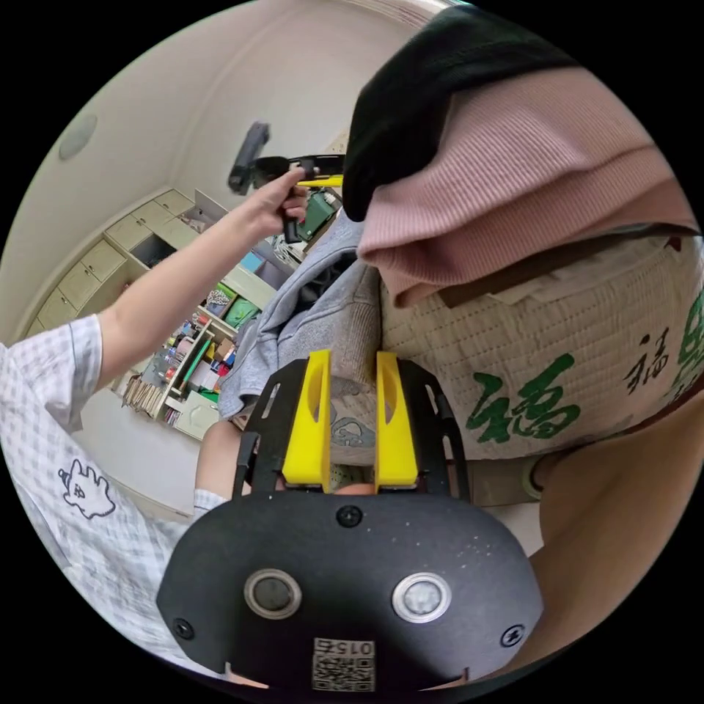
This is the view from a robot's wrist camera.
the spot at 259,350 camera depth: 29.8 centimeters
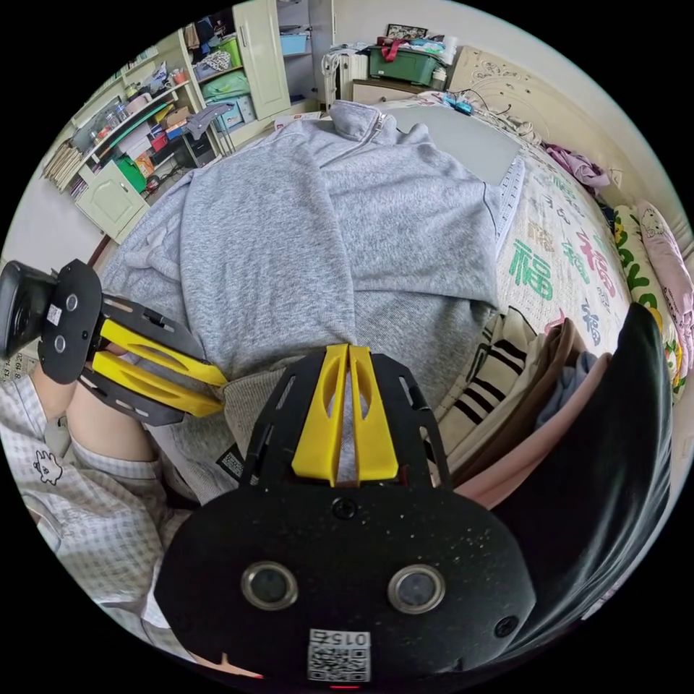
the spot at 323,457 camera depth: 6.3 centimeters
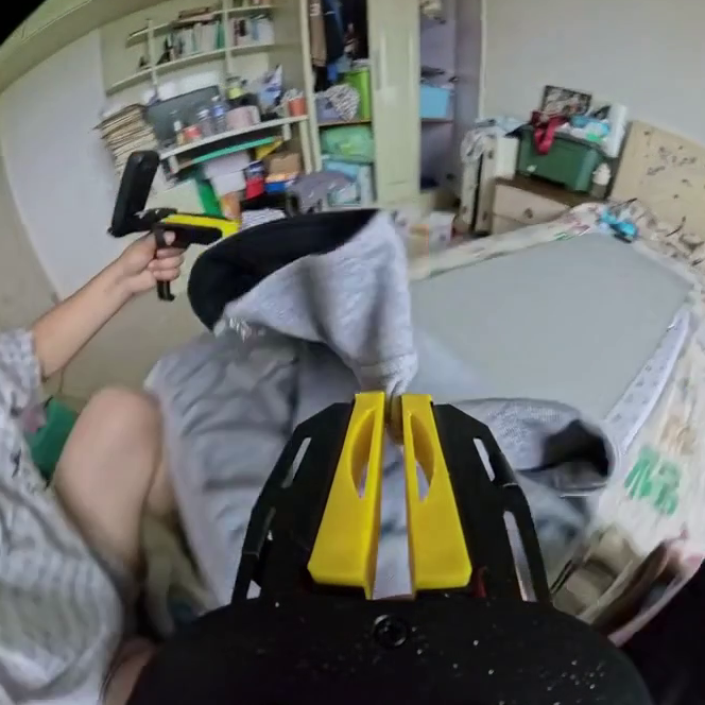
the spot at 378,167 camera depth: 230.6 centimeters
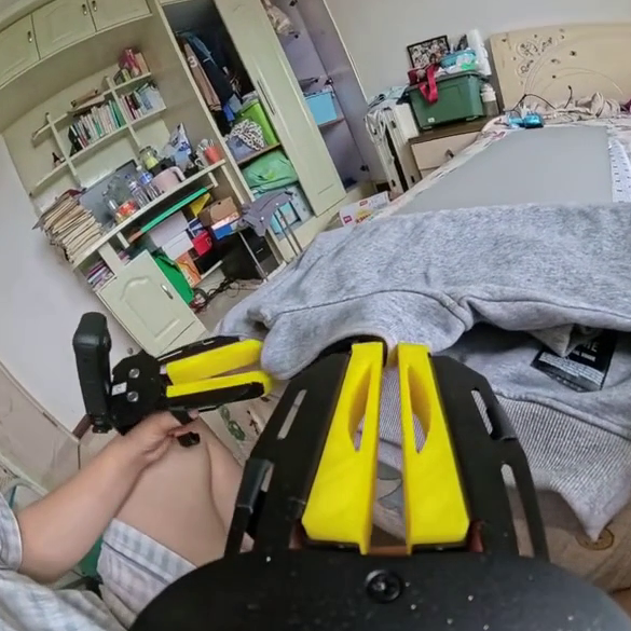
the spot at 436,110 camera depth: 188.7 centimeters
